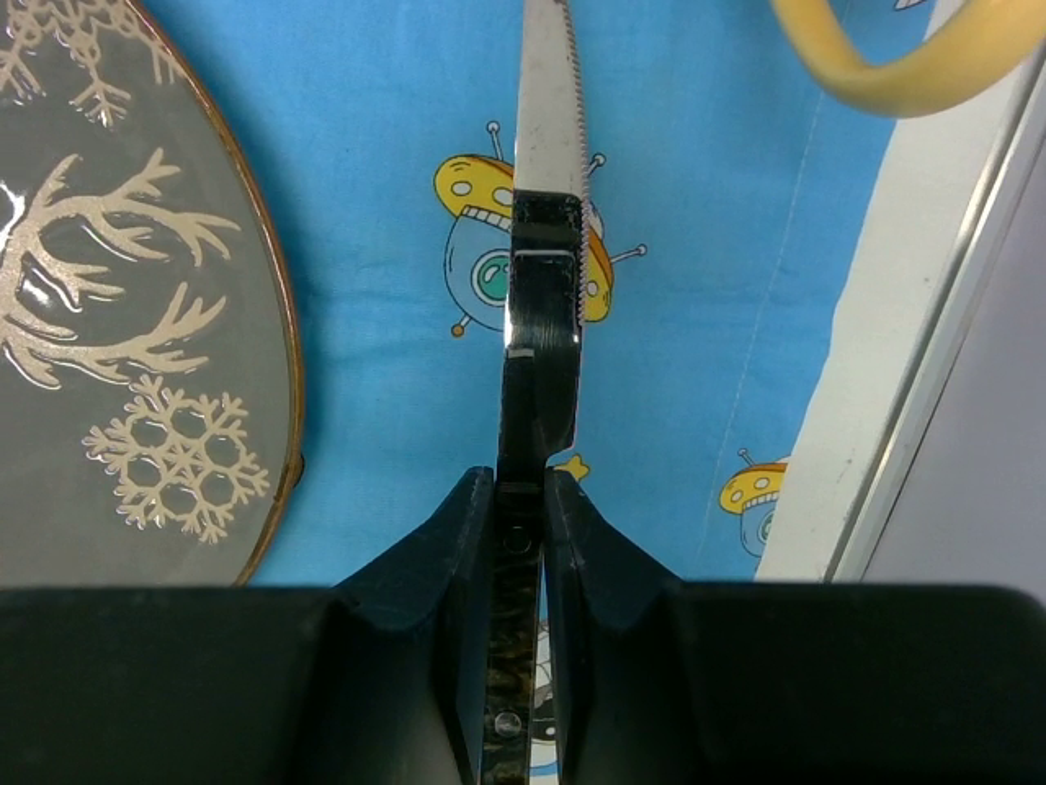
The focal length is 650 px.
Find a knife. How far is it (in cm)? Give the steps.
Pixel: (540, 278)
Opposite edges: (503, 391), (578, 395)
Apparent size = sqrt((578 - 503)^2 + (395 - 391)^2) = 75 px
Actual size ≈ 1.5 cm
Depth = focal length * actual size / apparent size = 650 * 1.5 / 75 = 13.0 cm
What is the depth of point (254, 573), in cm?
17.8
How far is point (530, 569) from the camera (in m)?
0.127
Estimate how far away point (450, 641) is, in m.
0.065
